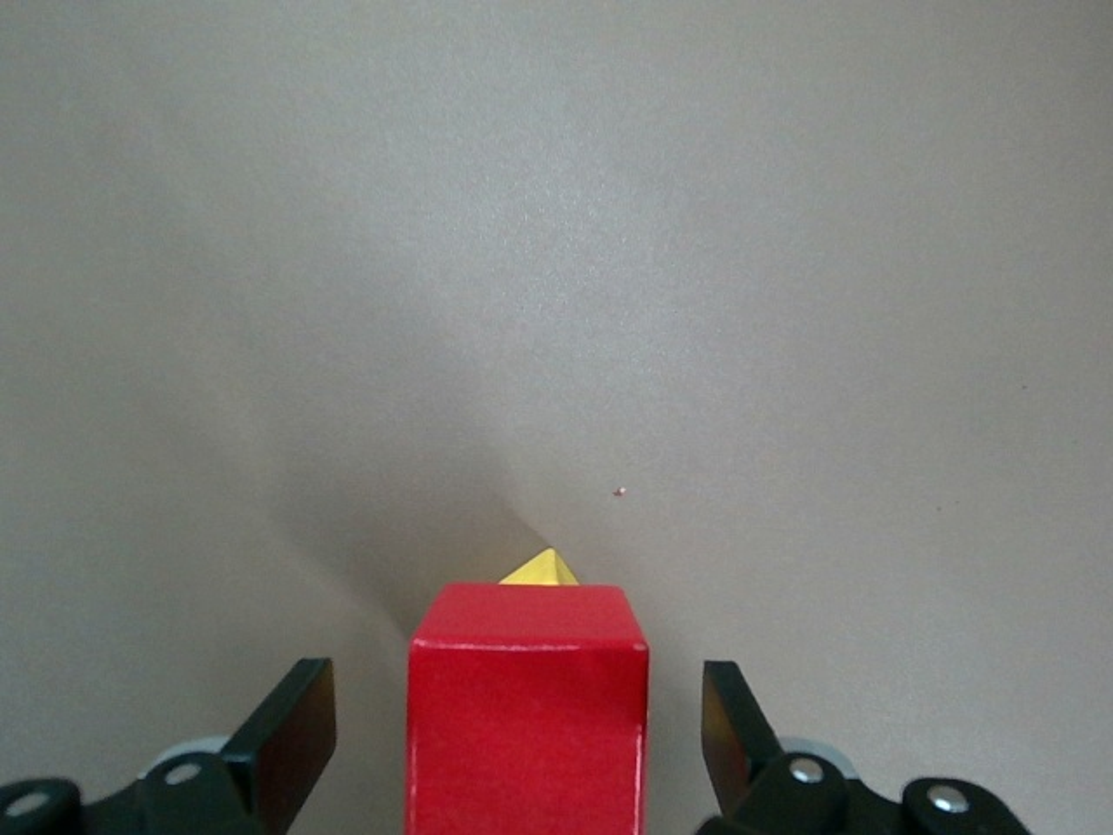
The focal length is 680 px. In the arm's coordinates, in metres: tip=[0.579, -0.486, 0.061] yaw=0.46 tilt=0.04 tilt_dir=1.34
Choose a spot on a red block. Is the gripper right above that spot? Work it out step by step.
Red block: at (527, 674)
Spot straight below the gripper: (519, 679)
Offset right in the picture ≈ 0.003 m
Offset up in the picture ≈ 0.012 m
Picture right, in the arm's axes = (cos(yaw), sin(yaw)) = (cos(0.46), sin(0.46)) = (0.896, 0.444)
Picture up, in the arm's axes = (-sin(yaw), cos(yaw)) = (-0.444, 0.896)
Move = offset right × picture right + offset up × picture up = 0.003 × (0.896, 0.444) + 0.012 × (-0.444, 0.896) = (-0.003, 0.012) m
New position = tip + move = (0.579, -0.486) + (-0.003, 0.012) = (0.576, -0.474) m
Length of the move = √((-0.003)² + 0.012²) = 0.012 m
Lined up (within 0.02 m)? 0.012 < 0.02, so yes
